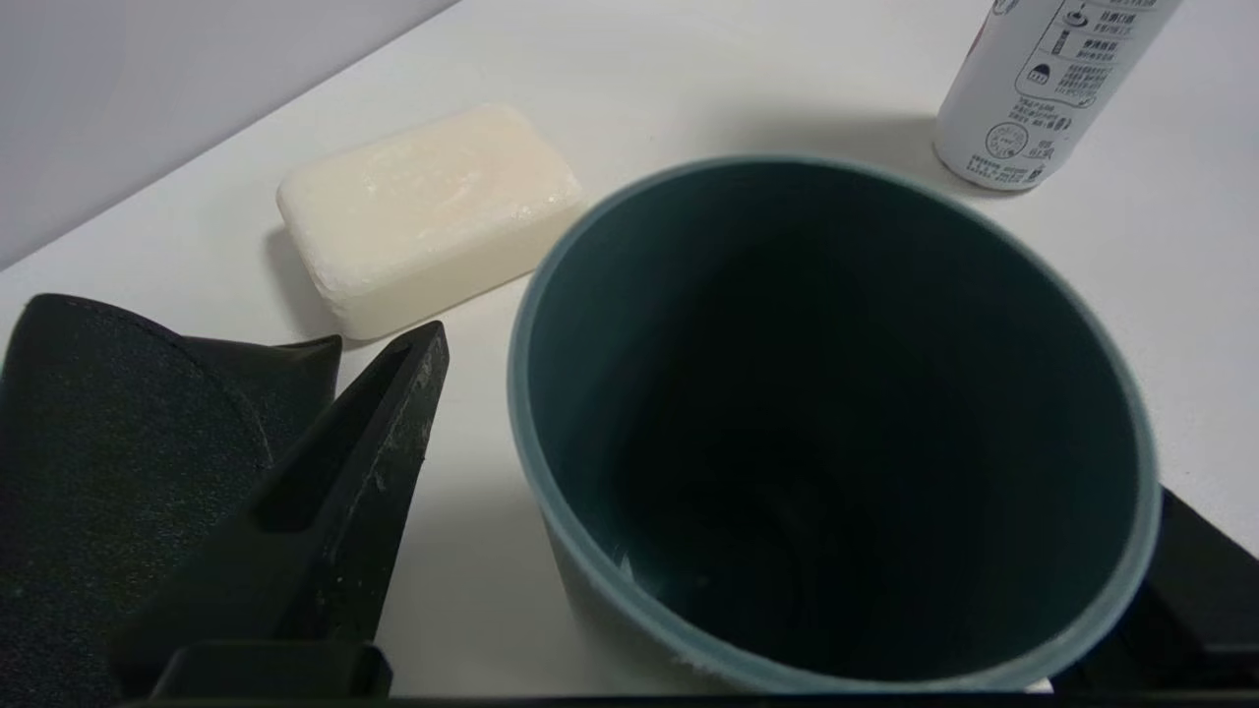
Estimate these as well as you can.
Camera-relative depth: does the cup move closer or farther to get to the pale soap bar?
farther
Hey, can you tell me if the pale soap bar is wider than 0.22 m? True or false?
False.
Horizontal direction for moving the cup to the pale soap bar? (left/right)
left
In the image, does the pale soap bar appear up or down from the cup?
up
